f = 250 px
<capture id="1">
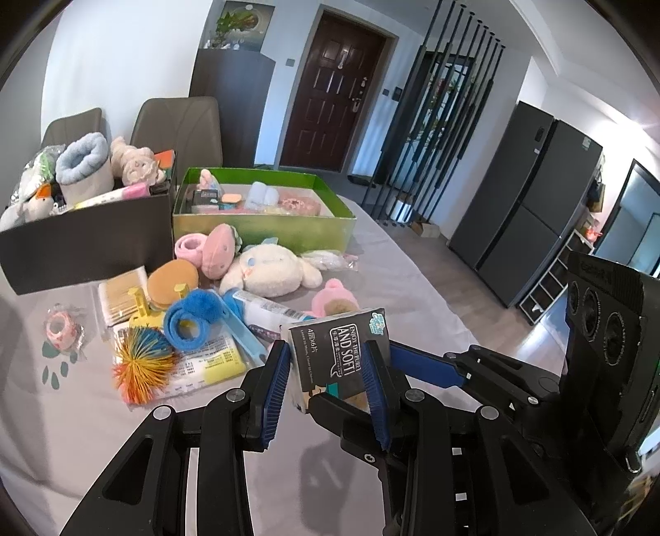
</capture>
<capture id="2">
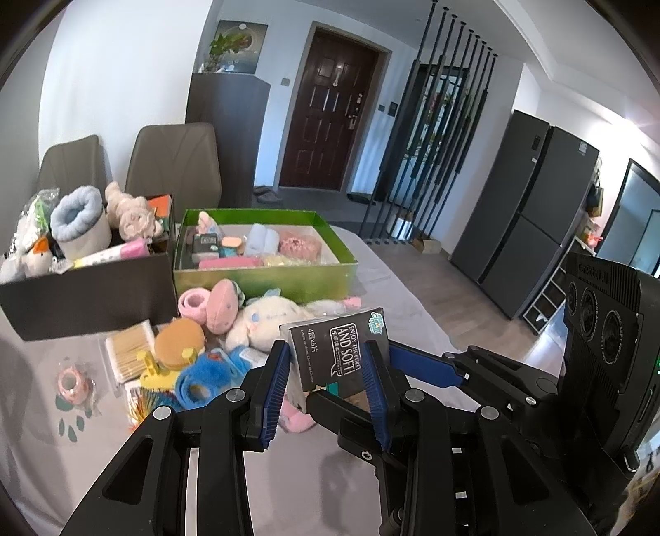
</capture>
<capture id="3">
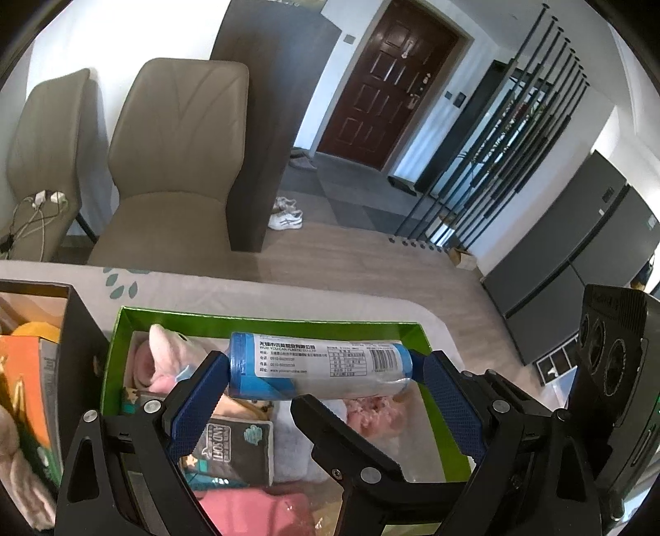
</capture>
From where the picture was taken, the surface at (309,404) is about 9 centimetres away.
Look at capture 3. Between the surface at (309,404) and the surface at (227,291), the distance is 21 centimetres.
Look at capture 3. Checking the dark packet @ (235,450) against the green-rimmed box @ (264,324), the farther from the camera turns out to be the green-rimmed box.
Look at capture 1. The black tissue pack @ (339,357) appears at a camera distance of 12 centimetres.
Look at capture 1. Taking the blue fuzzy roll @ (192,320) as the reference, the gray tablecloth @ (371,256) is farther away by 26 centimetres.
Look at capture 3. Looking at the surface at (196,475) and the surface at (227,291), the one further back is the surface at (227,291).
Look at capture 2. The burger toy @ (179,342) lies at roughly 24 centimetres from the camera.
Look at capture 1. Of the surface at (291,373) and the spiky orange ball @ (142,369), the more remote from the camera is the spiky orange ball @ (142,369).
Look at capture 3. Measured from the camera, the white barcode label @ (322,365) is 12 centimetres away.
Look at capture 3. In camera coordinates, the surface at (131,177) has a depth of 60 centimetres.
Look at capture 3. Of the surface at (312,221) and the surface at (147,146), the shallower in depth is the surface at (147,146).
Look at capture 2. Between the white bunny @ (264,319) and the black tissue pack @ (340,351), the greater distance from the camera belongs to the white bunny.
